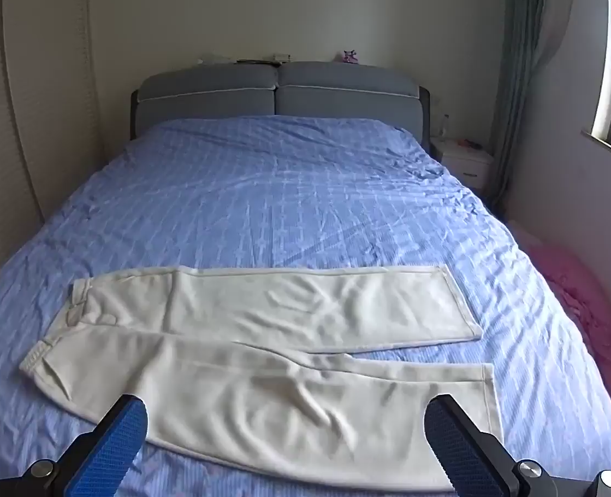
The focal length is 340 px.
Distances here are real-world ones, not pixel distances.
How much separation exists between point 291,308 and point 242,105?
154.9 cm

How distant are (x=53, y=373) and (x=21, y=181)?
5.001ft

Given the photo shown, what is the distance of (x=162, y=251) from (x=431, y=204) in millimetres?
873

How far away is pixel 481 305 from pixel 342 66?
5.684 ft

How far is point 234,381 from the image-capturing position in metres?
0.524

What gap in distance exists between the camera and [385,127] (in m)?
1.719

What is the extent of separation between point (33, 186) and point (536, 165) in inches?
116.41

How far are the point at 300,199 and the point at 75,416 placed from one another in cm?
85.8

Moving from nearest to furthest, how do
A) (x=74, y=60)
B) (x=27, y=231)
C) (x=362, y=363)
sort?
(x=362, y=363), (x=27, y=231), (x=74, y=60)

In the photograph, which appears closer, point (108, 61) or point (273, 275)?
point (273, 275)

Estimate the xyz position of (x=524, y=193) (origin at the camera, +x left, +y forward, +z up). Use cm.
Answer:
(-140.0, 181.5, 39.8)

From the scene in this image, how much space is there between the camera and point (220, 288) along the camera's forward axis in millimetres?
703

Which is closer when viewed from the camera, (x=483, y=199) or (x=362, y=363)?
(x=362, y=363)

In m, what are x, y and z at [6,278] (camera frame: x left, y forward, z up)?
(0.911, 0.726, -0.051)

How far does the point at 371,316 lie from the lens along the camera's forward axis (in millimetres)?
659

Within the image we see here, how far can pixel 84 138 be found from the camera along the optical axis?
1.926 m

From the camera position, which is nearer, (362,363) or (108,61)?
(362,363)

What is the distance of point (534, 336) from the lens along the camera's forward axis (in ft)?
2.032

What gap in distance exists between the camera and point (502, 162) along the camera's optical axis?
193.3cm

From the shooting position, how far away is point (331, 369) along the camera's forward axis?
0.548 m

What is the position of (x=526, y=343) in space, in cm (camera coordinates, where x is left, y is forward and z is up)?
(-48.8, 60.1, -18.7)

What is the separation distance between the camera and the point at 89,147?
2.015 meters

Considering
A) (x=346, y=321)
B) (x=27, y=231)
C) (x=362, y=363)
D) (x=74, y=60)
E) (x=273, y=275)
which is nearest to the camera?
(x=362, y=363)
